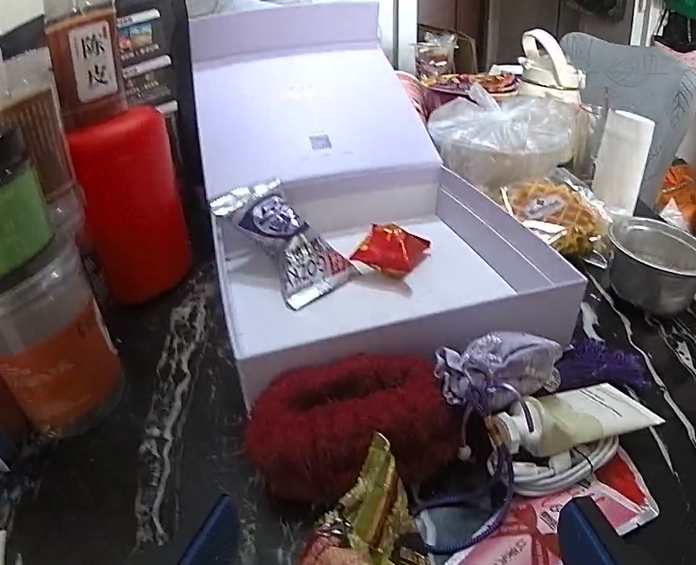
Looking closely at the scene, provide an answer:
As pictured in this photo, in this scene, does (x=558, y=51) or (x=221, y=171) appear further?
(x=558, y=51)

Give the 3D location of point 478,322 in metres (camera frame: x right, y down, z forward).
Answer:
(0.074, 0.022, 0.269)

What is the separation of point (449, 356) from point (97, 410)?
8.65 inches

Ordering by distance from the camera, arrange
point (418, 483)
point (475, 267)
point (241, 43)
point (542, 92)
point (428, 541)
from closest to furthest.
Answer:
point (428, 541), point (418, 483), point (475, 267), point (241, 43), point (542, 92)

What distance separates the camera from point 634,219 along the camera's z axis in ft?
1.221

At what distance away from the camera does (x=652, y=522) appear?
193 mm

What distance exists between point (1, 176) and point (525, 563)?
0.325m

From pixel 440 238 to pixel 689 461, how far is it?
0.288m

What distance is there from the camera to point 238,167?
42.8 cm

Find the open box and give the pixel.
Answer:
(420, 315)

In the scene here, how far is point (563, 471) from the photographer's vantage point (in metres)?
0.206

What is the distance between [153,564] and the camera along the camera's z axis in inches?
2.97

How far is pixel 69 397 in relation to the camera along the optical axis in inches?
10.10

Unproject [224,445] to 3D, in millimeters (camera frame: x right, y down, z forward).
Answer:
(-72, 91, 260)

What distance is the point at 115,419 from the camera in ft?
0.916

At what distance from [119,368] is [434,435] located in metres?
0.213

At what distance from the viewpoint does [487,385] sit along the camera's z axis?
219 millimetres

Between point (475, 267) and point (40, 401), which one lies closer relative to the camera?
point (40, 401)
